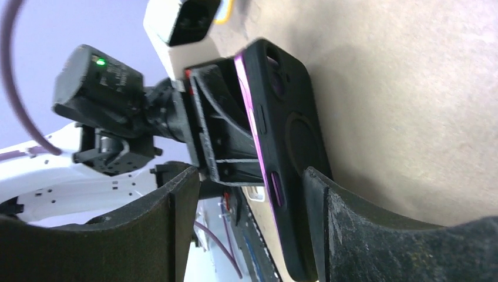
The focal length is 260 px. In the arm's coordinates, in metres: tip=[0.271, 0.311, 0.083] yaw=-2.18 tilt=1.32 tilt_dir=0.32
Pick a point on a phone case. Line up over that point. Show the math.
Phone case: at (272, 73)
Where the gripper would land: (270, 168)
Offset right in the picture ~ -0.022 m
Offset up in the picture ~ 0.056 m
Picture right, in the arm's axes = (cos(yaw), sin(yaw)) = (cos(-2.18), sin(-2.18)) = (-0.572, -0.820)
Picture up, in the arm's axes = (-sin(yaw), cos(yaw)) = (0.820, -0.572)
Move = offset right * picture right + offset up * picture up = -0.022 * (-0.572, -0.820) + 0.056 * (0.820, -0.572) = (0.059, -0.014) m
New position = tip + move = (0.271, 0.311) + (0.059, -0.014) = (0.330, 0.297) m
Distance to move = sqrt(0.059**2 + (-0.014)**2) = 0.061 m
Lined up before moving (within 0.02 m)? 0.061 >= 0.02, so no
